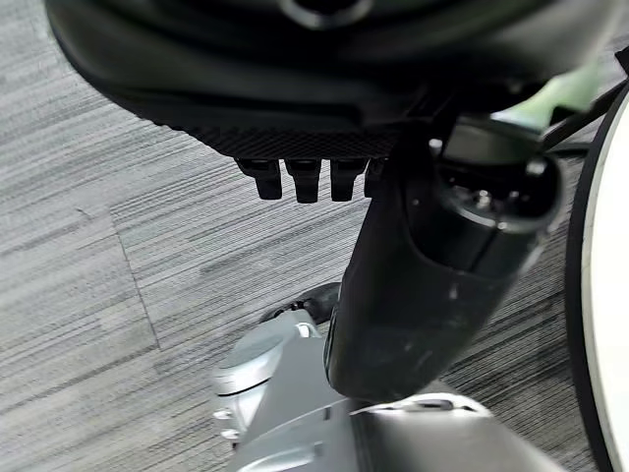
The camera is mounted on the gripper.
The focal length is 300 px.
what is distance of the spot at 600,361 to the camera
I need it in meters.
0.242 m

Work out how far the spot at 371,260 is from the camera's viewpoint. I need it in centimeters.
6.5 cm

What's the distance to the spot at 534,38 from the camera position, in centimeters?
3.9 cm

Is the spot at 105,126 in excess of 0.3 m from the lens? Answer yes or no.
yes

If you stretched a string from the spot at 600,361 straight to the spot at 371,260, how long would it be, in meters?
0.288 m

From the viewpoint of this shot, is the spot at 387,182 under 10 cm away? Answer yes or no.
yes

